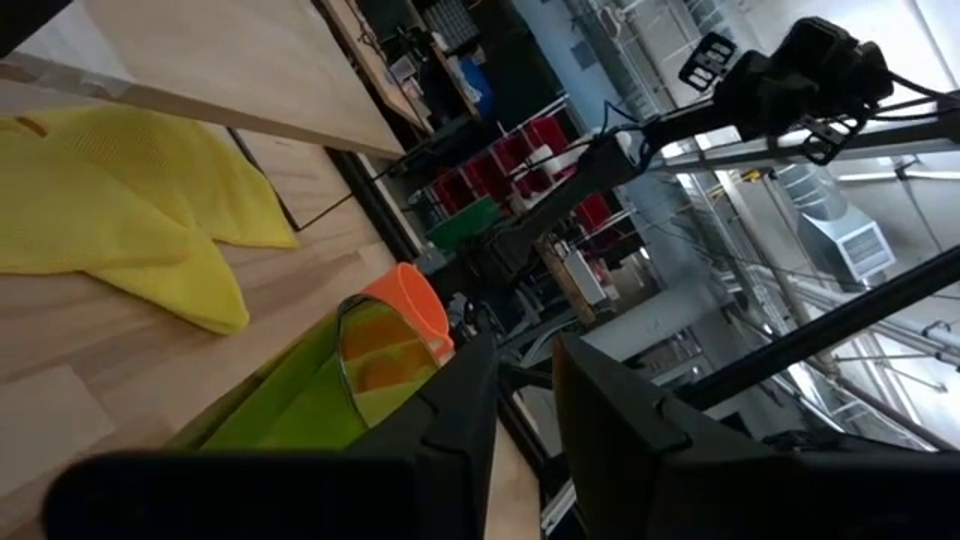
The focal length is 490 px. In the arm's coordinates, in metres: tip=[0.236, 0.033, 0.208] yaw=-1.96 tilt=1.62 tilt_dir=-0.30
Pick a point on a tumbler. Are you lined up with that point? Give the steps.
Tumbler: pixel (300, 404)
Where the gripper would land, going straight down: below the picture
Error right in the picture ≈ -0.005 m
Error up in the picture ≈ 0.052 m
Picture right, in the arm's axes = (cos(yaw), sin(yaw)) = (cos(-1.96), sin(-1.96)) = (-0.379, -0.925)
Picture up, in the arm's axes = (-sin(yaw), cos(yaw)) = (0.925, -0.379)
Move = error right · picture right + error up · picture up = -0.005 · (-0.379, -0.925) + 0.052 · (0.925, -0.379) = (0.050, -0.015) m
New position = tip + move = (0.236, 0.033) + (0.050, -0.015) = (0.286, 0.018) m
Length of the move = √(0.050² + (-0.015)²) = 0.052 m
Lined up (within 0.02 m)? 0.052 ≥ 0.02, so no
